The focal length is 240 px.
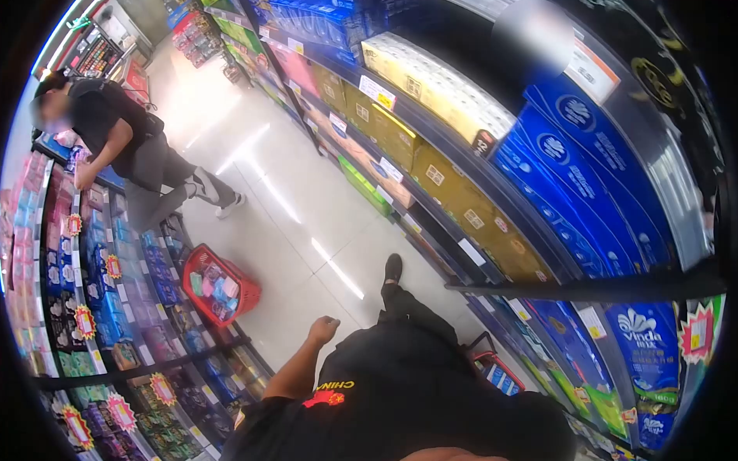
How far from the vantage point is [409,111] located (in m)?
0.408

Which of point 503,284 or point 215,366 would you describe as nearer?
point 503,284

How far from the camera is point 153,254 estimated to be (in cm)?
103.3

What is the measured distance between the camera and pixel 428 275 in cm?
135.1

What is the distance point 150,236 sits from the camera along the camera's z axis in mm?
1057

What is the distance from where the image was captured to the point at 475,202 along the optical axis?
0.502 metres

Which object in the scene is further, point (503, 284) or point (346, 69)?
point (503, 284)

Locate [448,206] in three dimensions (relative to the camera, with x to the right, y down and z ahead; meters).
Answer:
(0.213, -0.065, 0.618)

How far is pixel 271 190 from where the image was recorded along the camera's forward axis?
3021 mm

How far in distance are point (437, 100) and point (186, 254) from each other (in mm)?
1711

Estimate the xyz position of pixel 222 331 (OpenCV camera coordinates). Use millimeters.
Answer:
(-940, 657, 1241)

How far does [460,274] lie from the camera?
0.998 meters

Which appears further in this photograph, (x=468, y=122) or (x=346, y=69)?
(x=346, y=69)

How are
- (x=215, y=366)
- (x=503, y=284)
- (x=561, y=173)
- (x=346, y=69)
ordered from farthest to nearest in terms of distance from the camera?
(x=215, y=366) > (x=503, y=284) > (x=346, y=69) > (x=561, y=173)

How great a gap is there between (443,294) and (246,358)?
1331 millimetres

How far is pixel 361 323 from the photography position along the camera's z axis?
4.094ft

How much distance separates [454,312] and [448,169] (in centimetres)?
117.8

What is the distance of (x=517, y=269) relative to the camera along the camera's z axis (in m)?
0.511

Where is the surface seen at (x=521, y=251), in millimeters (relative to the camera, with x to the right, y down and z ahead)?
(332, 47, 448)

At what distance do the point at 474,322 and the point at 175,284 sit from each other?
6.099 ft

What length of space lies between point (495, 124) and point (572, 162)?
5.13 inches

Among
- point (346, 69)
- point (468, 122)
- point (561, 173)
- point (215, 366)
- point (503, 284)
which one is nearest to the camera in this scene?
point (561, 173)

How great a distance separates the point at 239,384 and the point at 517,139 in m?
1.527
